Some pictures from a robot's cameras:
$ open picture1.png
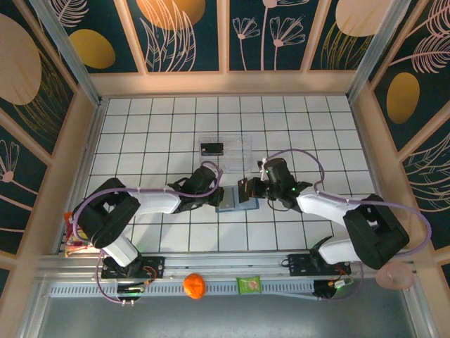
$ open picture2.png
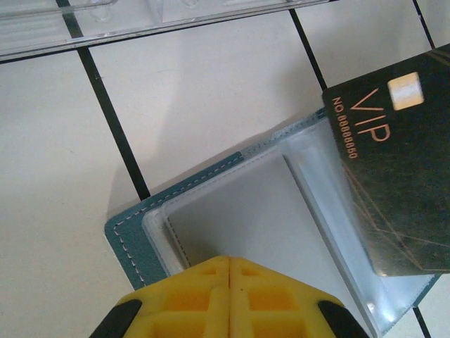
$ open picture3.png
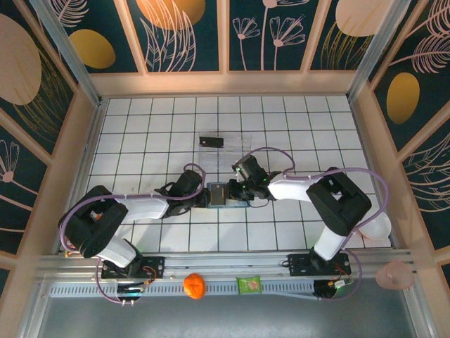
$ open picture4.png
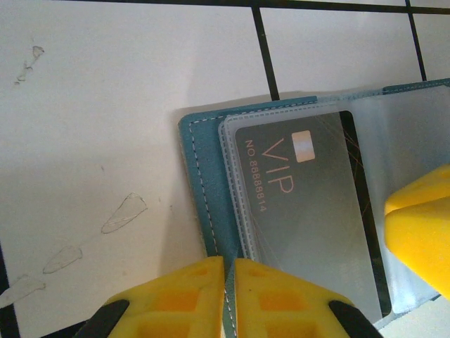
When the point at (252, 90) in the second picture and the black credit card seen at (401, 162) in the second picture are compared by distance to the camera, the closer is the black credit card seen at (401, 162) in the second picture.
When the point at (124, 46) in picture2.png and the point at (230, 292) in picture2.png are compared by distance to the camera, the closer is the point at (230, 292) in picture2.png.
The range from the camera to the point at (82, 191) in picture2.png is 9.3cm.
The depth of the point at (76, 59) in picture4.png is 8.5cm.
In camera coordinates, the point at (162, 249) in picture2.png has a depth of 9.1cm.
